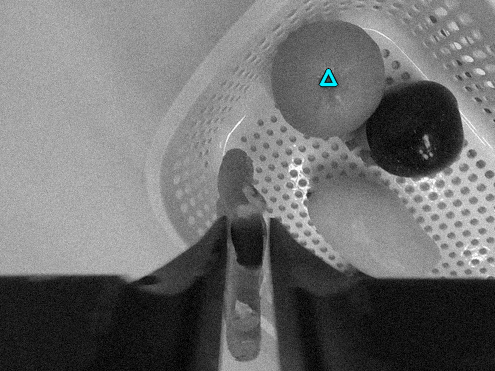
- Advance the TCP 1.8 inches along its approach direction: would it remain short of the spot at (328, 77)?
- yes
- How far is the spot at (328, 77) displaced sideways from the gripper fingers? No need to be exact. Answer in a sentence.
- My estimate is 2 inches right.
